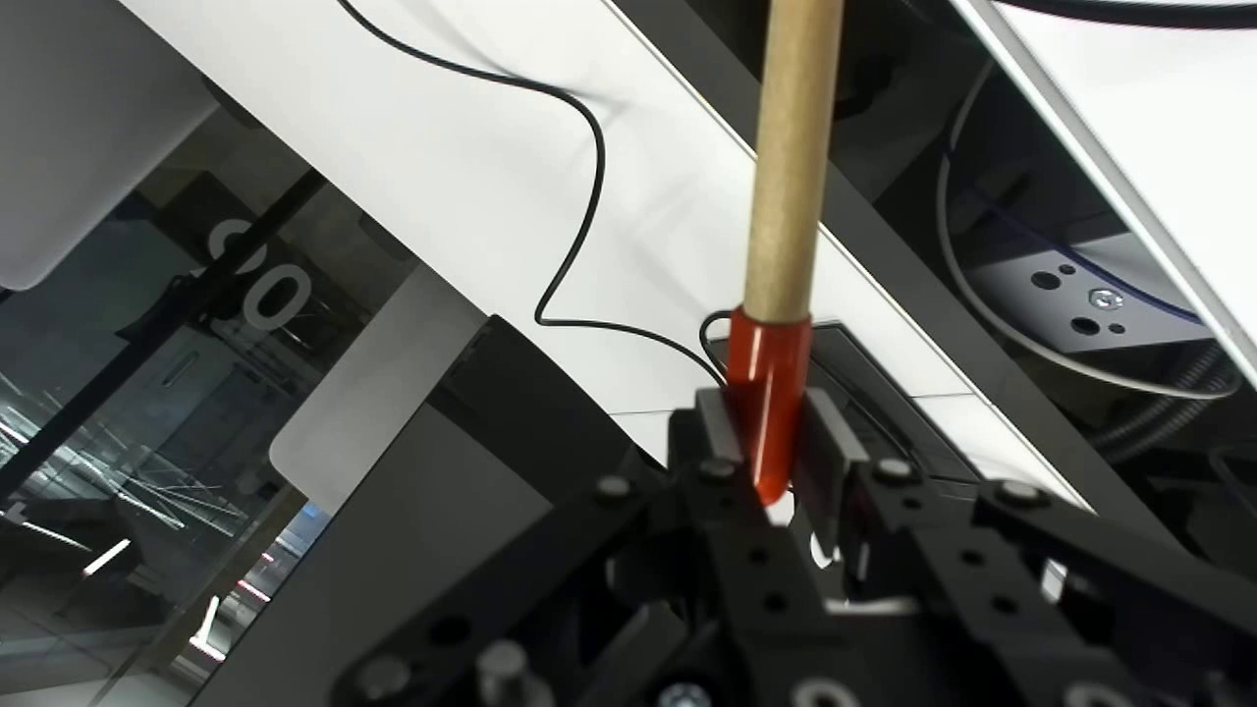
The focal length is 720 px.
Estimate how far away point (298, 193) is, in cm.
222.2
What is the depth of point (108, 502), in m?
4.34
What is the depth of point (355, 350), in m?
1.35
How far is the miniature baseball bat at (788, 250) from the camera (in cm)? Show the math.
Actual size ≈ 1.4 cm
Edges: (748, 246), (814, 254)
Size in pixels = √((814 - 748)² + (254 - 246)²) = 66 px
Distance = focal length · actual size / size in pixels = 720 · 1.4 / 66 = 15.3 cm
